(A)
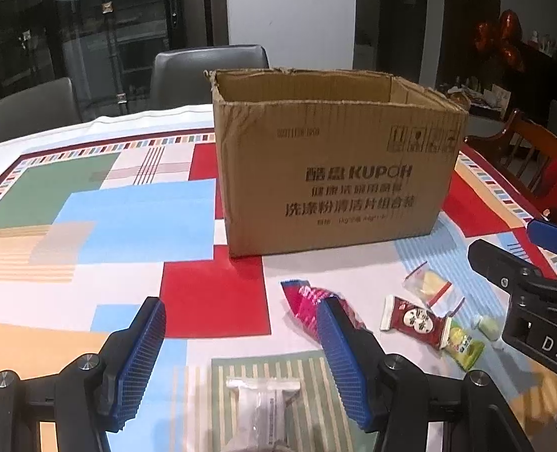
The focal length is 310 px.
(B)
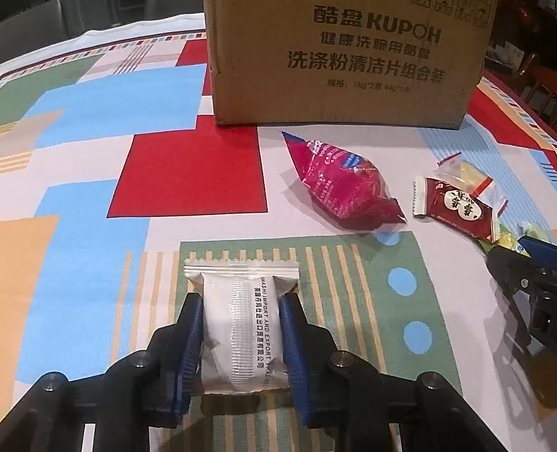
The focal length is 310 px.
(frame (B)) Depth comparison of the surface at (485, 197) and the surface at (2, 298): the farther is the surface at (485, 197).
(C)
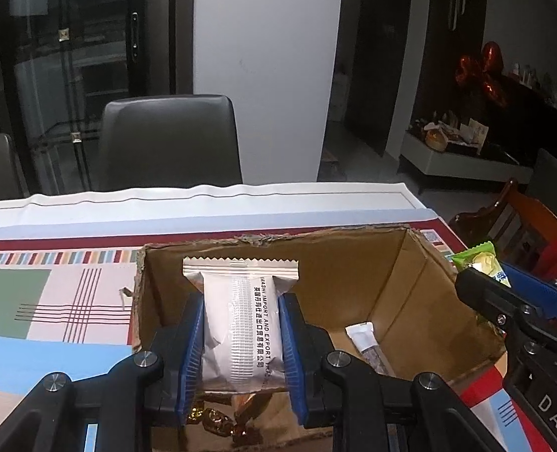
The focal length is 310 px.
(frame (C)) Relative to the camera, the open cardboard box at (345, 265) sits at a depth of 26.8 centimetres.
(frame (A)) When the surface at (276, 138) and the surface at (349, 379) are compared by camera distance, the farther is the surface at (276, 138).
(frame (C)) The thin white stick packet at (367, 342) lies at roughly 30.3 centimetres from the camera.
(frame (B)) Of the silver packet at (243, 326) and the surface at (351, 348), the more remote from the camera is the surface at (351, 348).
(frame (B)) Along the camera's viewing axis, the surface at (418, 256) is 16.3 centimetres out.
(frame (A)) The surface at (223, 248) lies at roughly 30.7 centimetres from the camera.
